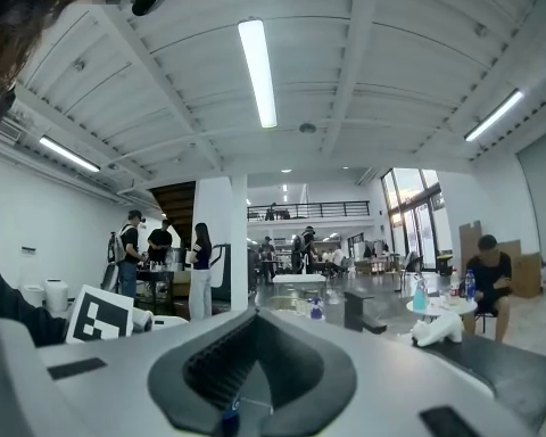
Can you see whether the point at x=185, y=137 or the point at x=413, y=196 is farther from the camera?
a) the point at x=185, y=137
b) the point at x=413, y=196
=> b
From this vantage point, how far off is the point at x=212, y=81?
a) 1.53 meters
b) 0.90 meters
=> a
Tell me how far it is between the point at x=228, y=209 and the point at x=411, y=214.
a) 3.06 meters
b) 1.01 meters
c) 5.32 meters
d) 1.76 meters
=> c
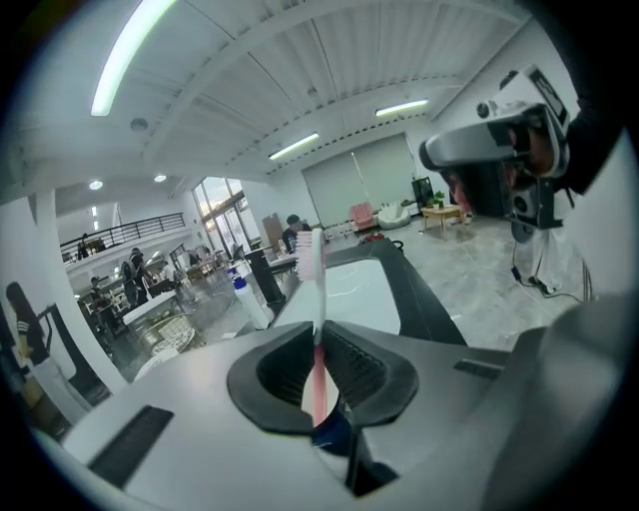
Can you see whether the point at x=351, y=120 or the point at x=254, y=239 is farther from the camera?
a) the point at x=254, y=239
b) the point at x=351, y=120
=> a
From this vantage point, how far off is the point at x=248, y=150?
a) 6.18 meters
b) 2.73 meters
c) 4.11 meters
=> b
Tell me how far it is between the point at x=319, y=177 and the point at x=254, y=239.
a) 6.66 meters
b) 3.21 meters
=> b
